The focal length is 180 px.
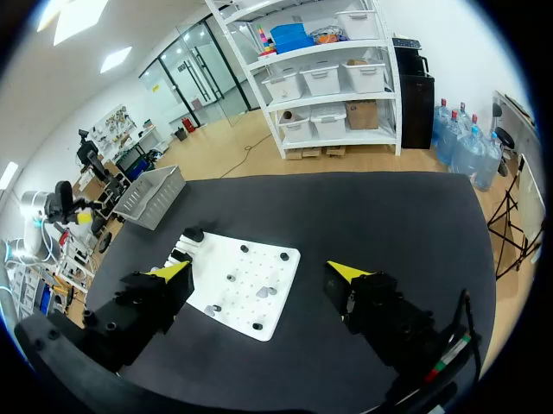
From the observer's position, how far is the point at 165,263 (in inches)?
14.80

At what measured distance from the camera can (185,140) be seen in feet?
12.38

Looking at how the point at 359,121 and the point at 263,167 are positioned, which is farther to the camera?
the point at 263,167

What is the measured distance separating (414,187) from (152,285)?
1.320 feet

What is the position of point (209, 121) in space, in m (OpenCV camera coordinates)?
(-1.304, -1.875, 3.845)

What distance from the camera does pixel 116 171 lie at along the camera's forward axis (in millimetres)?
2416

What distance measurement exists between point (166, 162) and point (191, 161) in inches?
39.71

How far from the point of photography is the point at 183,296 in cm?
8.1

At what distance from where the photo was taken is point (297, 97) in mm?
1303

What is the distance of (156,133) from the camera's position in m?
3.74

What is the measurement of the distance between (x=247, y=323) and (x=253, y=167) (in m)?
1.79

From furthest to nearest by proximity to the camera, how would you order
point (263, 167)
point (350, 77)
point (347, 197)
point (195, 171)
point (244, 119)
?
point (244, 119) > point (195, 171) > point (263, 167) > point (350, 77) > point (347, 197)

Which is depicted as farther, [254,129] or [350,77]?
[254,129]

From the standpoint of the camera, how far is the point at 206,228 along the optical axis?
1.368 feet

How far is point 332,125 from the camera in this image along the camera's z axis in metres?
1.36

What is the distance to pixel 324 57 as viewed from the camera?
1.23 metres

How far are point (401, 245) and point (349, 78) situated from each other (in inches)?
53.11

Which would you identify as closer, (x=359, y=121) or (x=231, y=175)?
(x=359, y=121)

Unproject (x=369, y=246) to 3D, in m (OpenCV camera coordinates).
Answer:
(0.161, 0.070, 0.245)

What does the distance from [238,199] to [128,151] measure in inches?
149.12

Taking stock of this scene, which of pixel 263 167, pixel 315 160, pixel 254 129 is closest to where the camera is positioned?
pixel 315 160

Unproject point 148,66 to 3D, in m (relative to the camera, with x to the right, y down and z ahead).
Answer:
(-2.797, -3.219, 2.768)

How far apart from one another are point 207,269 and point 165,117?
4.91 m
